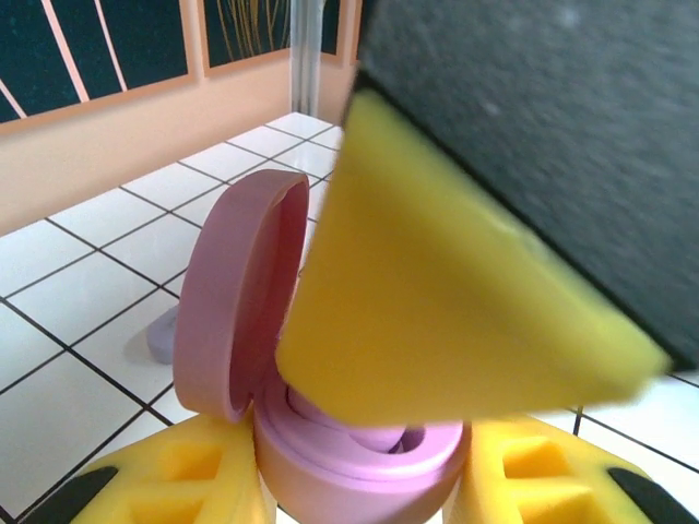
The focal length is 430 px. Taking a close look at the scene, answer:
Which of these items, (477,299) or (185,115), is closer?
(477,299)

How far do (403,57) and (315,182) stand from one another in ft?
2.036

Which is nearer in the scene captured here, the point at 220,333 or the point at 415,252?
the point at 415,252

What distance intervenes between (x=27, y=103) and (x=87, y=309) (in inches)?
9.59

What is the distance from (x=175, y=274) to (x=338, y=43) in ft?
1.858

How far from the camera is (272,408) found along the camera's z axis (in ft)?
0.233

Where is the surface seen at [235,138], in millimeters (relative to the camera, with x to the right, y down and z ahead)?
(-191, -216, 735)

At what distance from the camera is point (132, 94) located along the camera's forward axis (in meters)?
0.564

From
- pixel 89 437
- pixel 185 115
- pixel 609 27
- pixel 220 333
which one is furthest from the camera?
pixel 185 115

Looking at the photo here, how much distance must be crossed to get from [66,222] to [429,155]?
23.05 inches

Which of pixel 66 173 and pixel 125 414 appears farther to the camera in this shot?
pixel 66 173

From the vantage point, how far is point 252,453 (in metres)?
0.066

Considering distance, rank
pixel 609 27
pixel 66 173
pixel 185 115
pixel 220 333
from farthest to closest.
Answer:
pixel 185 115
pixel 66 173
pixel 220 333
pixel 609 27

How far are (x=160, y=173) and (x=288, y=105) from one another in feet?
1.144

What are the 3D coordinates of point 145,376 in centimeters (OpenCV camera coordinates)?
(-16.9, 9.3, 35.9)

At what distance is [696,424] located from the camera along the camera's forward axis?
1.230 feet

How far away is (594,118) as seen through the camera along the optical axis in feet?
0.104

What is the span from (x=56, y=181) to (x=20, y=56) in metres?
0.139

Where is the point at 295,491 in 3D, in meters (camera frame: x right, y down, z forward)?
(-0.008, 0.035, 0.066)

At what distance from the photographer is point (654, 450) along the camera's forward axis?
0.351 meters

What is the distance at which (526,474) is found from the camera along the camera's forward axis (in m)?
0.070

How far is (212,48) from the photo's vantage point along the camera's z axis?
648 mm

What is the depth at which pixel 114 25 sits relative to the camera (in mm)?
509
